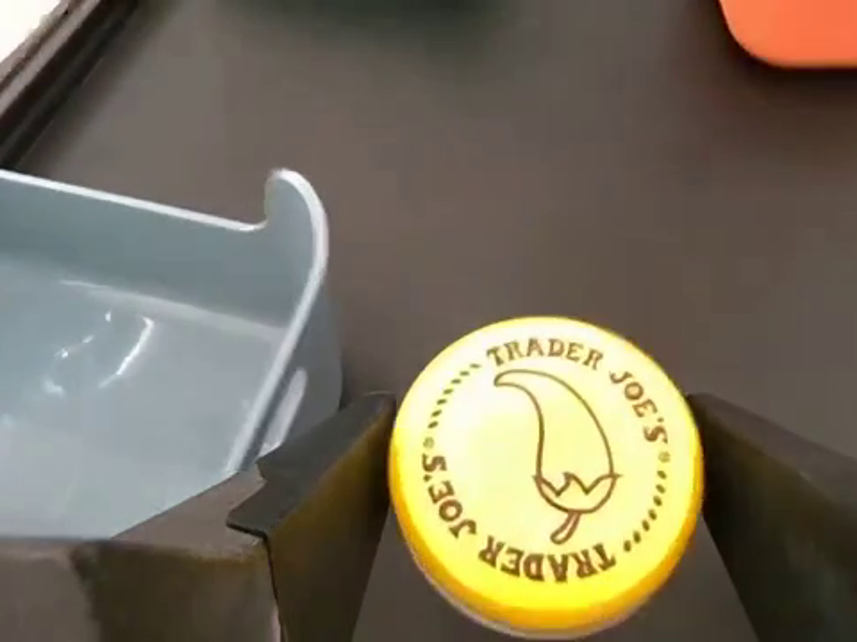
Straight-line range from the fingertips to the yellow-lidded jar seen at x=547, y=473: 26 millimeters.
